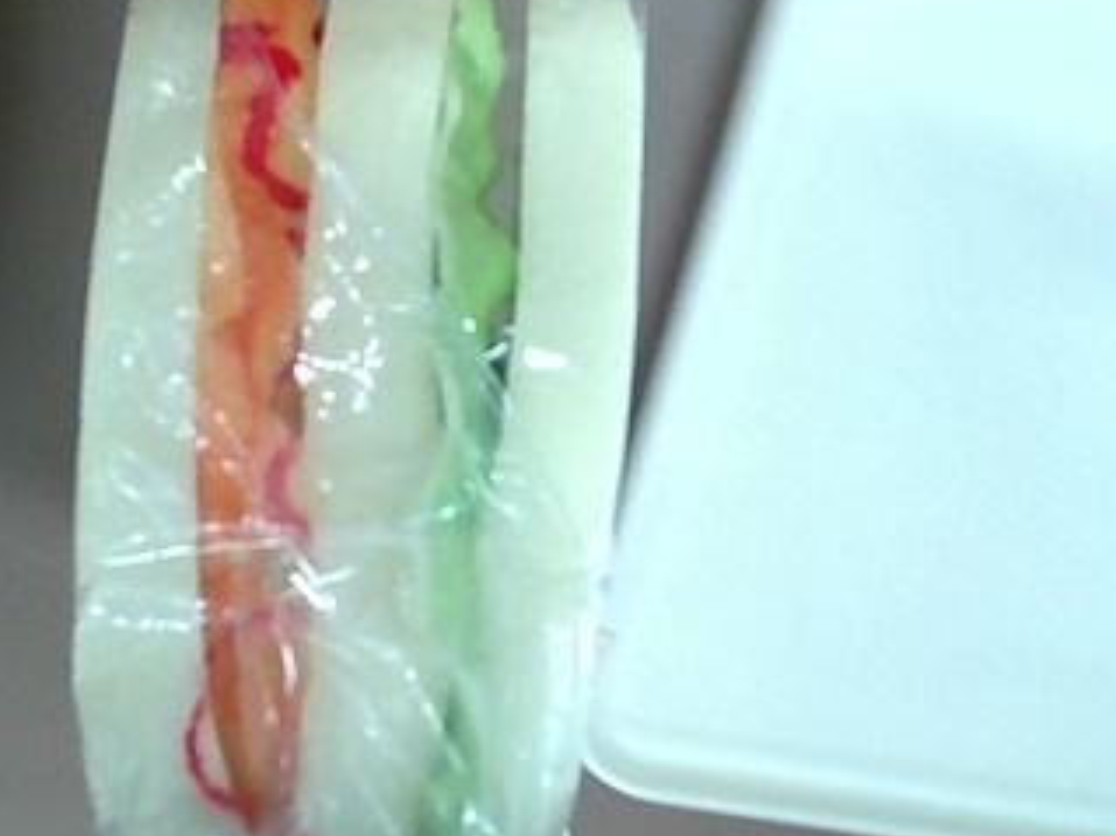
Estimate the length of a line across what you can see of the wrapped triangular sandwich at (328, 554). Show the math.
Real size ≈ 4.1 cm
Endpoints: (76, 540), (600, 571)
Size in pixels = √((600 - 76)² + (571 - 540)²) = 525 px
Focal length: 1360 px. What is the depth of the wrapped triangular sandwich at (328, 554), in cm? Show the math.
Depth = focal length × real size / size in pixels = 1360 × 4.1 / 525 = 10.6 cm
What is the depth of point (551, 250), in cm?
11.5
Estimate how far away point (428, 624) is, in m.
0.104
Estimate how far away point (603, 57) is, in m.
0.122
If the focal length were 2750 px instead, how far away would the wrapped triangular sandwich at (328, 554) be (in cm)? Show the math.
Depth = focal length × real size / size in pixels = 2750 × 4.1 / 525 = 21.5 cm
